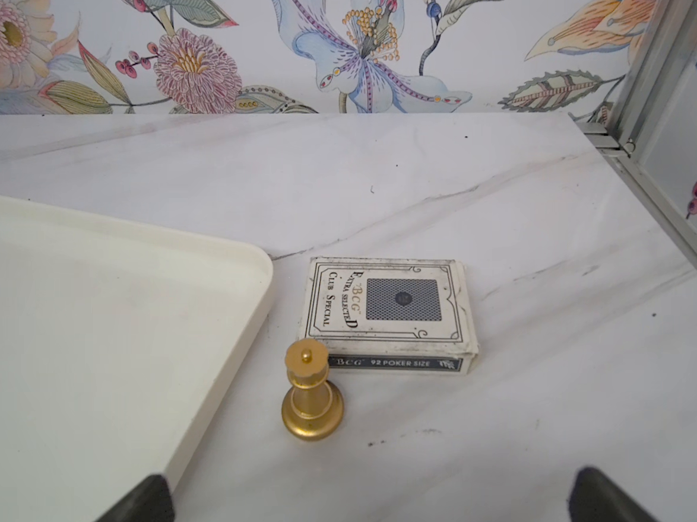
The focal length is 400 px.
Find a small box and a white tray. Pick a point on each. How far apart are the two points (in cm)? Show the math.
Small box: at (387, 315), depth ≈ 21.3 cm
White tray: at (31, 340), depth ≈ 21.0 cm
Difference across the image ≈ 18.8 cm
Depth difference = 21.3 − 21.0 = 0.3 cm
Total distance = √(difference across the image² + depth difference²) = √(18.8² + 0.3²) = 18.8 cm
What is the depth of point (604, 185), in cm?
33.6
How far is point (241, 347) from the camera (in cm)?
20.2
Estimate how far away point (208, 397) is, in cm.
17.7
